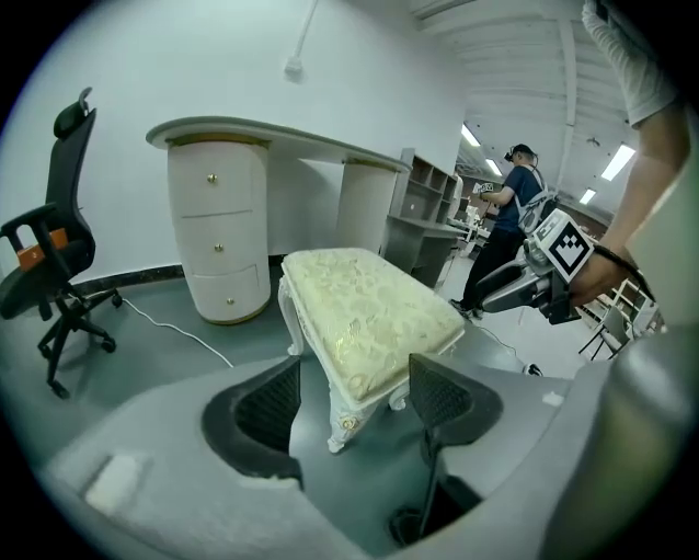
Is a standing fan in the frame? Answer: nope
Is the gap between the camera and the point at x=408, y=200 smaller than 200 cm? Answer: yep
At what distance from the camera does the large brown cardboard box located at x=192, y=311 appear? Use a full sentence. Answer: The camera can't see the large brown cardboard box from here.
